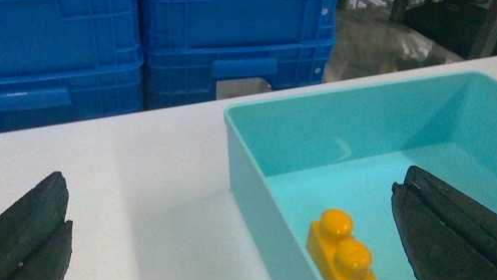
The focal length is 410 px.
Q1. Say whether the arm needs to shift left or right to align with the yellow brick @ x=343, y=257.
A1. right

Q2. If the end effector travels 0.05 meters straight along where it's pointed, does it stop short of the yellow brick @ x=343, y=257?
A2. yes

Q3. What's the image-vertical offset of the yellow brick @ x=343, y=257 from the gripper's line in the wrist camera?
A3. down 0.190 meters

